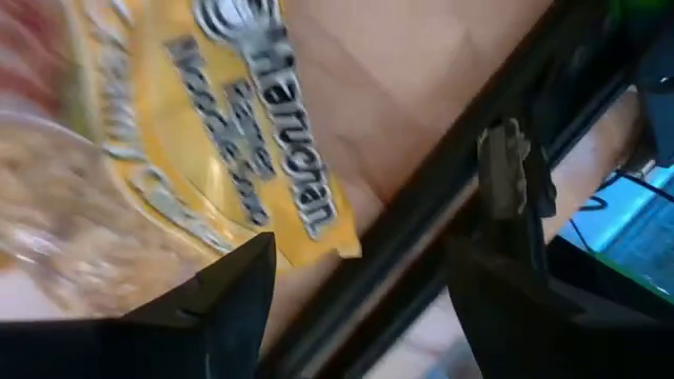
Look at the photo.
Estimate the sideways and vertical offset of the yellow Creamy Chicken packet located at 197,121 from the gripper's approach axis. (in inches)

2.1 in left, 1.5 in up

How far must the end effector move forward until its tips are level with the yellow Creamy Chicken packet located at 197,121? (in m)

0.010 m

